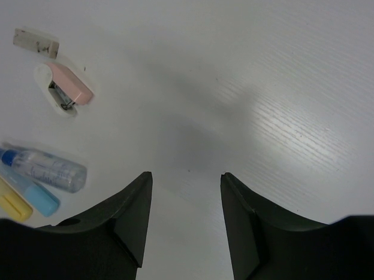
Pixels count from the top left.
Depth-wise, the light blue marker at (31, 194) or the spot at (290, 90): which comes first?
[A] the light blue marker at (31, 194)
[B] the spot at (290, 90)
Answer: [B]
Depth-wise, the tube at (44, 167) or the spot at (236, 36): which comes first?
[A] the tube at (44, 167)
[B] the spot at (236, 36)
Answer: [B]
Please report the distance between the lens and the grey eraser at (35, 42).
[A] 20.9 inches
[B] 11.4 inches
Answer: [B]
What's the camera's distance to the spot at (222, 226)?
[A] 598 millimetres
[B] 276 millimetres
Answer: [B]
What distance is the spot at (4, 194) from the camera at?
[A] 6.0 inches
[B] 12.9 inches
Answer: [B]
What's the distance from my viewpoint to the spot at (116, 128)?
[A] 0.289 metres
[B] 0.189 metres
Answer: [A]
